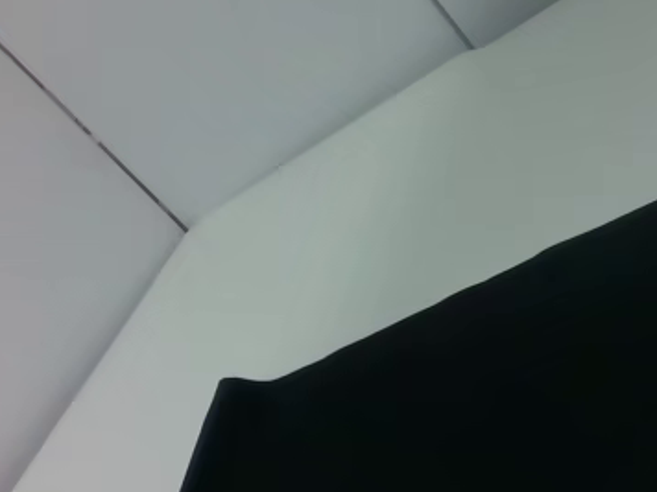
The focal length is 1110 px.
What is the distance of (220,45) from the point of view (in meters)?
1.067

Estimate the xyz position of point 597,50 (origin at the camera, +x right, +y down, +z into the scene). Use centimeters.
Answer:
(19.1, -13.9, 78.8)

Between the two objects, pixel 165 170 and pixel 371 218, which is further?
pixel 165 170

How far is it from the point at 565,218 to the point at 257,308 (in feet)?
1.071

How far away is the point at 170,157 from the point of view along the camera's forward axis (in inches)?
46.05

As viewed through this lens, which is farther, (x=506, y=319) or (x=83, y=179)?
(x=83, y=179)

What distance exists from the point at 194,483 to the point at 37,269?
45.3cm

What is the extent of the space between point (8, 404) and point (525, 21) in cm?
57.1

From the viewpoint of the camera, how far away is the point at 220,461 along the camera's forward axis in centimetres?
69.9

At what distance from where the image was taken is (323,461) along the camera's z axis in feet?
1.997

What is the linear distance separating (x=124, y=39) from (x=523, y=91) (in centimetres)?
43.3

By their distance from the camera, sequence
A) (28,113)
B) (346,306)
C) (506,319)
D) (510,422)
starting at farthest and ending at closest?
(28,113) > (346,306) > (506,319) > (510,422)

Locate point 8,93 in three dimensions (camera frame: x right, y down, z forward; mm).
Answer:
(-309, -148, 1119)

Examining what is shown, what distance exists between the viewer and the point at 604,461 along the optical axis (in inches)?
17.30

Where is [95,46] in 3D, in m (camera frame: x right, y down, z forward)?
(-0.223, -0.192, 1.102)

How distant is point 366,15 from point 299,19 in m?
0.063

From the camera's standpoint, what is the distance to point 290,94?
1.083 meters

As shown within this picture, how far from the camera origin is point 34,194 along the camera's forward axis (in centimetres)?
110.8

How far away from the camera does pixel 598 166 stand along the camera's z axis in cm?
64.7

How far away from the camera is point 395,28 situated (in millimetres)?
1007

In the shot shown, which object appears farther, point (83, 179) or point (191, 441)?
point (83, 179)

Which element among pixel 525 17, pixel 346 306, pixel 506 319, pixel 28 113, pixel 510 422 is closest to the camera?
pixel 510 422

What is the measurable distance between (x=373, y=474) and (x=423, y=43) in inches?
21.39
